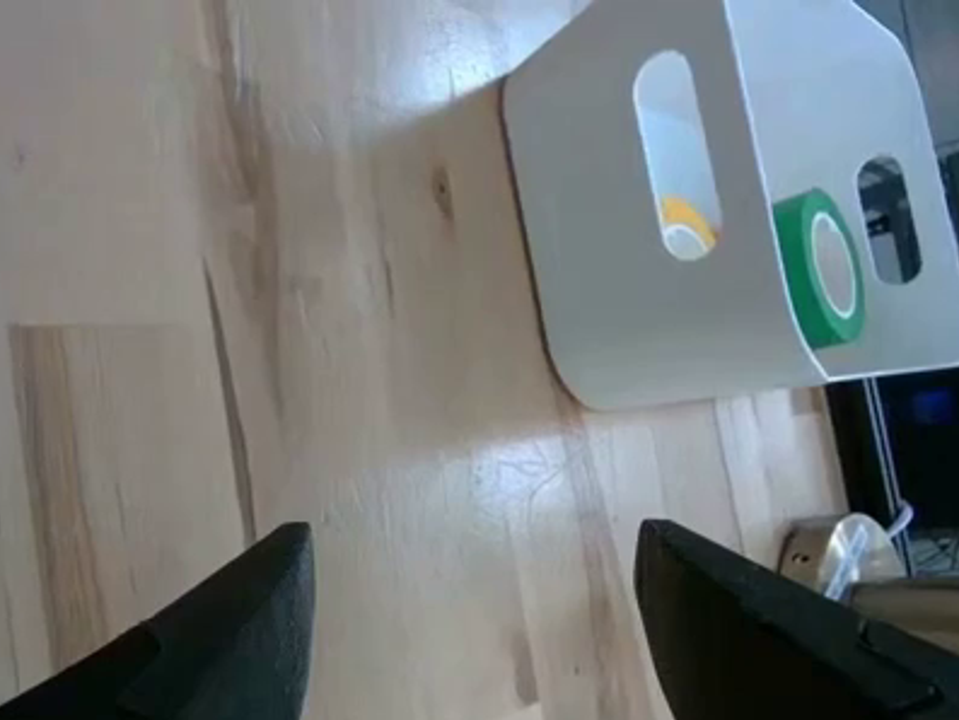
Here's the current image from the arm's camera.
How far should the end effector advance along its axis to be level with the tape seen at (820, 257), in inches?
8.5 in
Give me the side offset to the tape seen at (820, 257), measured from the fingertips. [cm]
right by 14.5 cm
